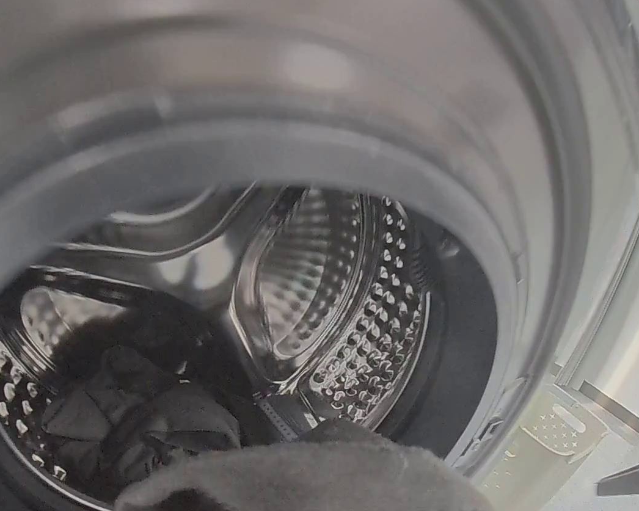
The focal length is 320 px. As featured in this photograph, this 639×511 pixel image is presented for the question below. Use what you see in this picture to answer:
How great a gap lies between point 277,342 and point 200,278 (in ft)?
0.530

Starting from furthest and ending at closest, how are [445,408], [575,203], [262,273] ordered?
[262,273]
[445,408]
[575,203]

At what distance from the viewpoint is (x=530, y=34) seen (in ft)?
0.293

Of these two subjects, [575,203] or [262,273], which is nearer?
[575,203]

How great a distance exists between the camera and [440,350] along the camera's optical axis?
8.49 inches

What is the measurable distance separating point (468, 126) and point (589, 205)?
0.386 feet

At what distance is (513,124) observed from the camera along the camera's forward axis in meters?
0.107

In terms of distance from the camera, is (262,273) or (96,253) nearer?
(96,253)

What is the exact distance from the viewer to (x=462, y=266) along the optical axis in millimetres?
145

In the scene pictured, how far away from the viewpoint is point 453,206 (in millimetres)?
103

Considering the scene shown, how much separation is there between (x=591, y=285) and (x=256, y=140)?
265 millimetres

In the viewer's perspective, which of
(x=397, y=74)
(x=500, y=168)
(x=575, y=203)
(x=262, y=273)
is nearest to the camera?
(x=397, y=74)

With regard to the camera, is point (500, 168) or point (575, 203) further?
point (575, 203)

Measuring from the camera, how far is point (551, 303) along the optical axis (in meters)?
0.180

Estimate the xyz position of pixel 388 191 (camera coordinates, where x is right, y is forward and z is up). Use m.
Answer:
(0.019, 0.089, 0.019)

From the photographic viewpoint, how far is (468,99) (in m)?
0.096

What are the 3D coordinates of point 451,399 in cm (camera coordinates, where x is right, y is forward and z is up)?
(9.5, 20.3, -10.4)

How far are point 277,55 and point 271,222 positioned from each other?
1.040 ft

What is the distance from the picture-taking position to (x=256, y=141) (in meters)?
0.070

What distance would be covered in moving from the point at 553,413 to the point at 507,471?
0.367m

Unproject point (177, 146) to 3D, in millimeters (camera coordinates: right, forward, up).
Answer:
(-29, 63, 23)

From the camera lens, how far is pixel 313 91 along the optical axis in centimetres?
7.5

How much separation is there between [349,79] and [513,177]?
86 millimetres
